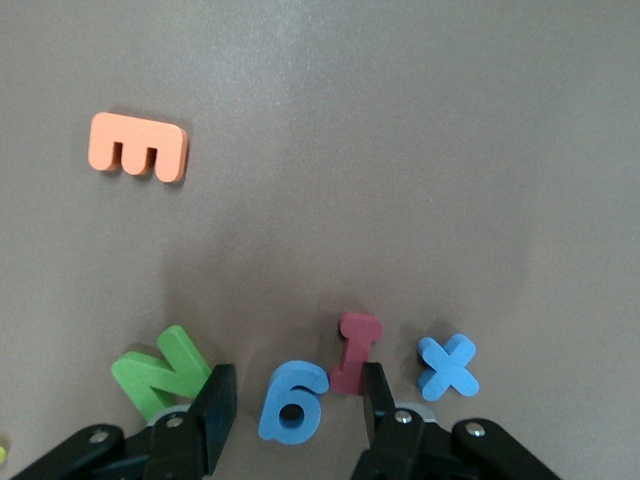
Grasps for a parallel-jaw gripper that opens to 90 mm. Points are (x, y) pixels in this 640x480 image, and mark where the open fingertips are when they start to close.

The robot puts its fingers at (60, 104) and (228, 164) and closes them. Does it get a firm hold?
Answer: Yes

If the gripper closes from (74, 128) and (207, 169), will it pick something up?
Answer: Yes

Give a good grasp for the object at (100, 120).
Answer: [[134, 207], [150, 89]]

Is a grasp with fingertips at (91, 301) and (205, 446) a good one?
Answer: Yes

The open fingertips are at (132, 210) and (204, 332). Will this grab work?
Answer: No

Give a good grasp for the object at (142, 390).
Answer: [[108, 402], [222, 333]]

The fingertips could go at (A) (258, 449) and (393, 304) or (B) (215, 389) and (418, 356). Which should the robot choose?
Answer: A

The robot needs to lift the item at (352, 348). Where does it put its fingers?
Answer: [[241, 435], [395, 308]]

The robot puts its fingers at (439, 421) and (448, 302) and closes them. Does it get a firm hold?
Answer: Yes

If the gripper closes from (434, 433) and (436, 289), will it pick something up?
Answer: Yes

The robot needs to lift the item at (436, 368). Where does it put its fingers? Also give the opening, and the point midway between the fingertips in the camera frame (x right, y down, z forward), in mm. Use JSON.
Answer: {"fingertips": [[387, 373], [494, 354]], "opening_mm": 46, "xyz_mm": [50, 51, 161]}

